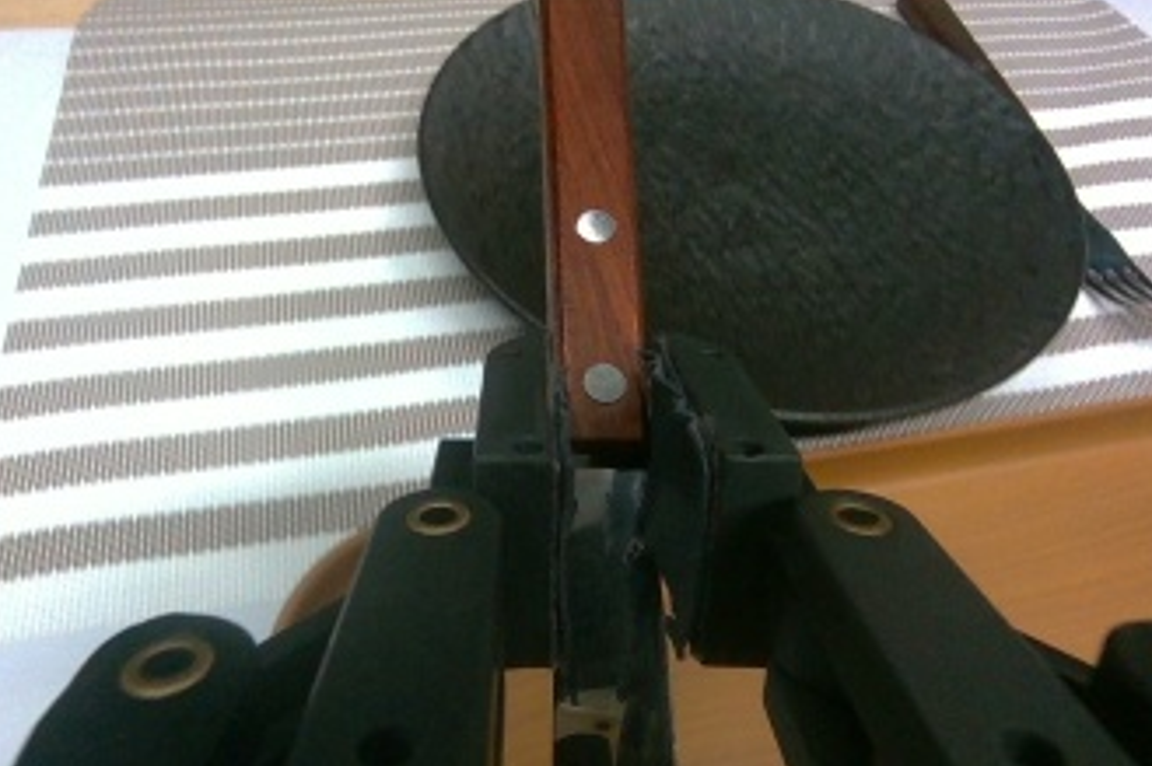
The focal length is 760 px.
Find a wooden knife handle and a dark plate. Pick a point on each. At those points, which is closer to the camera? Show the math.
Wooden knife handle: pixel (597, 299), depth ≈ 9.7 cm
Dark plate: pixel (863, 243), depth ≈ 24.2 cm
Depths: 9.7 < 24.2
Closer: wooden knife handle
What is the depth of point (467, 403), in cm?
20.8
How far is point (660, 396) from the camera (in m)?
0.09
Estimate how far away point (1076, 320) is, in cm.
24.0
